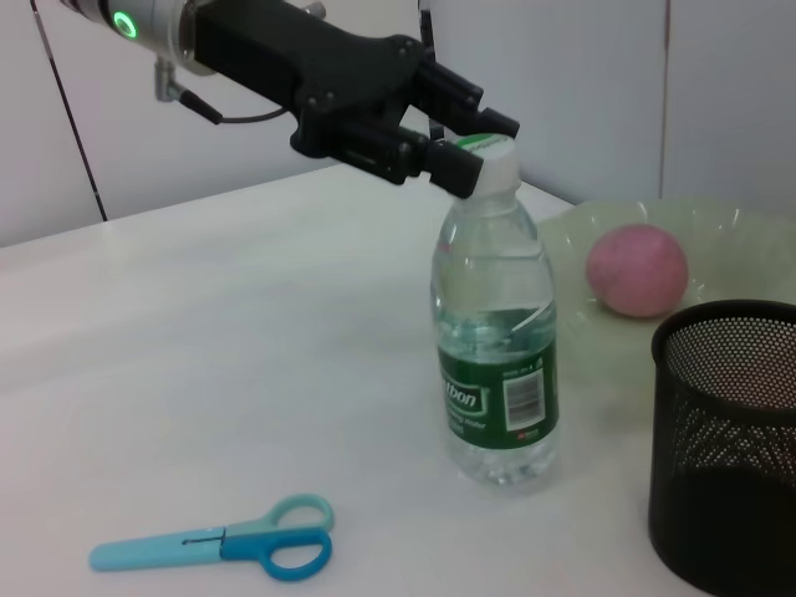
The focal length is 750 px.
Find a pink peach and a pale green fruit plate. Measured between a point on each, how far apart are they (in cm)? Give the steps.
Pink peach: at (638, 273), depth ≈ 49.9 cm
Pale green fruit plate: at (697, 236), depth ≈ 54.7 cm
Offset in the image plane ≈ 6.3 cm
Depth offset = 54.7 - 49.9 = 4.8 cm
Distance = √(offset in the image plane² + depth offset²) = √(6.3² + 4.8²) = 7.9 cm
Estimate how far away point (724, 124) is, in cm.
53.7
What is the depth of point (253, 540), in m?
0.378
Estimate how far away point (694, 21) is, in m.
0.532
